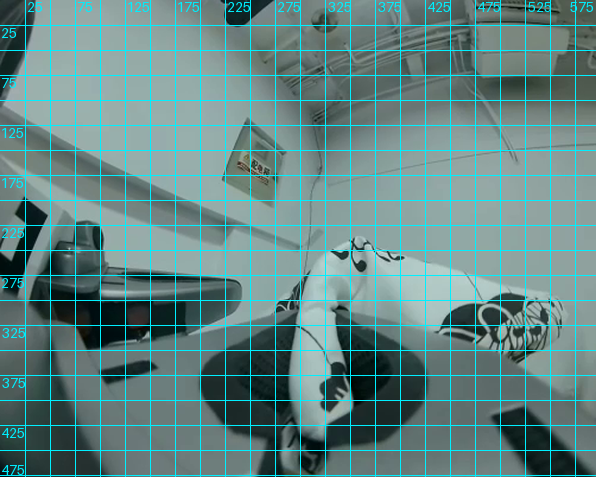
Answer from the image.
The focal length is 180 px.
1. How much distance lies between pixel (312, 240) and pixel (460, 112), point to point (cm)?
178.1
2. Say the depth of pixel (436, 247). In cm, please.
96.0
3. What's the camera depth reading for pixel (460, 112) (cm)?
97.1
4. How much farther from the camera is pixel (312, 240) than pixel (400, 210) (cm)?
41.3
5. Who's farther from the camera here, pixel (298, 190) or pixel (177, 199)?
pixel (298, 190)
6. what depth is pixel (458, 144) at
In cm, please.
96.3
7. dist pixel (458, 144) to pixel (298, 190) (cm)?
145.5
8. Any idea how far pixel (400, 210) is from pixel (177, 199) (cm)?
144.9
